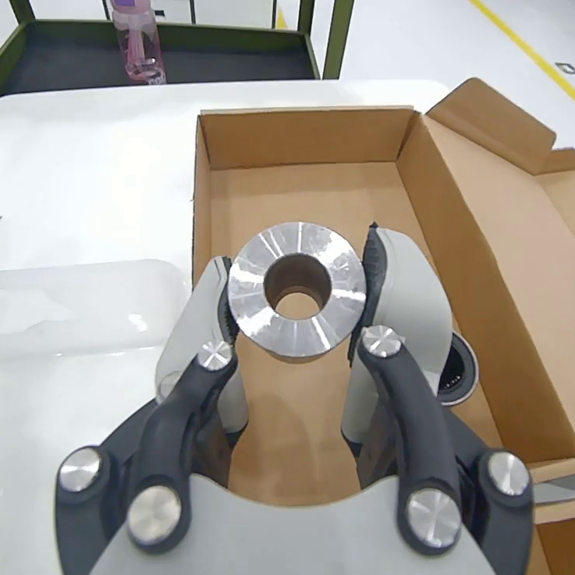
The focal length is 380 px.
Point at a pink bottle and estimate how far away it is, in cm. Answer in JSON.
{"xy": [137, 31], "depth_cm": 66.0}
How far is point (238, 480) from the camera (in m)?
0.240
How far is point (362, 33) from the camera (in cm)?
194.9
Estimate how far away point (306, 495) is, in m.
0.239
